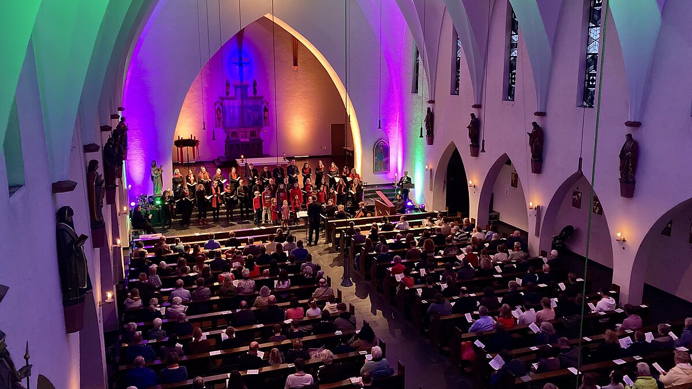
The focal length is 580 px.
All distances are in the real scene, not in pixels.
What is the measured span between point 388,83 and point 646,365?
1650cm

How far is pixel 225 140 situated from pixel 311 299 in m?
16.7

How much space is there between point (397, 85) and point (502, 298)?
513 inches

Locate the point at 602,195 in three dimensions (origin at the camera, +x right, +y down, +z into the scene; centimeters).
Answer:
(565, 1, 1280)

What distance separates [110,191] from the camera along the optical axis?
36.0 feet

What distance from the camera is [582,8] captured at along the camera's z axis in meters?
12.8

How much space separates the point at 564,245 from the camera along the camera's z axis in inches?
655

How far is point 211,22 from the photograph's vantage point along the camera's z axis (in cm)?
2069

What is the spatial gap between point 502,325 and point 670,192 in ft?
14.7

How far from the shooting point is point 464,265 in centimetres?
1273

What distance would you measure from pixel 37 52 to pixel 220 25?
16.0 metres

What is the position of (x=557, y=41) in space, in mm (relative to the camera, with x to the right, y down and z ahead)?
(5009, -3612, 13766)

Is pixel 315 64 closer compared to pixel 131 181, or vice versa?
pixel 131 181

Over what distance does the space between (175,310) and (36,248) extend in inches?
236

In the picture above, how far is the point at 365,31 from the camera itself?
72.5ft

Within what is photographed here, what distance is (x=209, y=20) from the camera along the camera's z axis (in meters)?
20.6

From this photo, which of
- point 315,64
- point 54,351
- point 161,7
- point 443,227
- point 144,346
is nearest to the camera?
point 54,351

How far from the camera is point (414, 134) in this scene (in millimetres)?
21688

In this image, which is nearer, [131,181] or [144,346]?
[144,346]

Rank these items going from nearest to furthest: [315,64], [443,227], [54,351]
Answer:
[54,351]
[443,227]
[315,64]

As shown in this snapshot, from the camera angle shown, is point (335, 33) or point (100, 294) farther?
point (335, 33)

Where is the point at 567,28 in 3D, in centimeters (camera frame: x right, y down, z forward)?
(510, -383, 1343)

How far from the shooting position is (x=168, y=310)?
10.6 m
